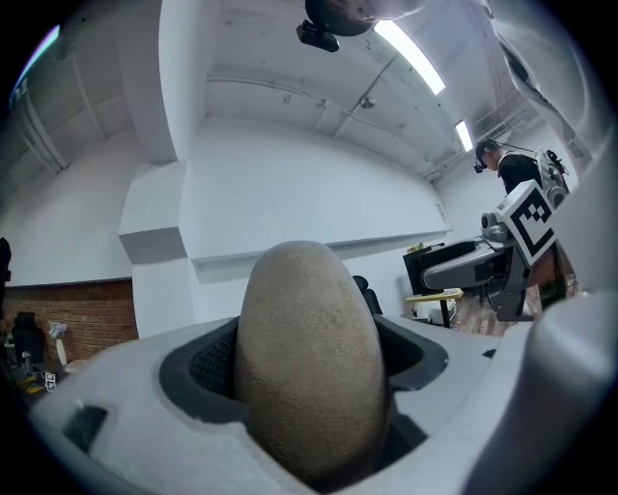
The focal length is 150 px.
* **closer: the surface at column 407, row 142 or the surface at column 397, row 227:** The surface at column 397, row 227.
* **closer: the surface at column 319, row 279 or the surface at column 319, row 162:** The surface at column 319, row 279.
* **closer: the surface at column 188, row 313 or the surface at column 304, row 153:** The surface at column 188, row 313.
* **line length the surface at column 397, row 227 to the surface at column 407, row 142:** 2.0 meters.
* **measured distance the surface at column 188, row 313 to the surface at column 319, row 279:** 1.0 meters.
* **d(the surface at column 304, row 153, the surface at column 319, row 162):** 0.2 meters.
